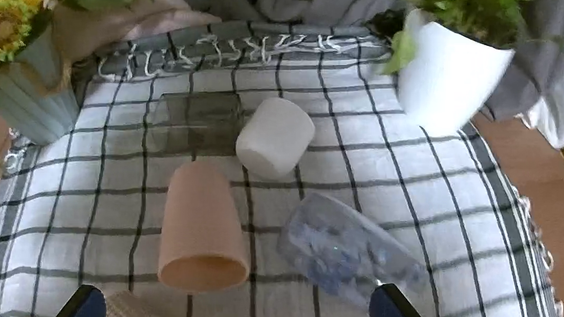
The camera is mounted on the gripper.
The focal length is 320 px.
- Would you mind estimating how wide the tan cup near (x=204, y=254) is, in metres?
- 0.065 m
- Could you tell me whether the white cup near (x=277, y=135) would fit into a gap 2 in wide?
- no
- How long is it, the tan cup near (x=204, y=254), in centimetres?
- 12.0 cm
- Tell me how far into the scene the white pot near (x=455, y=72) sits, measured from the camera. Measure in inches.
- 10.6 in
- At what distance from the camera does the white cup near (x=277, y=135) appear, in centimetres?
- 30.6 cm
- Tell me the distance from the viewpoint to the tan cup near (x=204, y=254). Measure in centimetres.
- 22.9 cm
